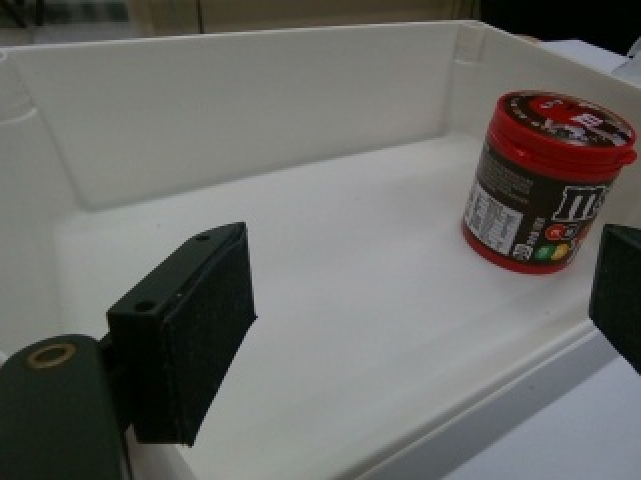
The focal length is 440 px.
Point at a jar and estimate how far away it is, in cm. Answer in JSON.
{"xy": [547, 181], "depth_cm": 19.1}
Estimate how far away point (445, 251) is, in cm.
23.6
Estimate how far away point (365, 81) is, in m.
0.282
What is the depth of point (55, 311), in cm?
17.1
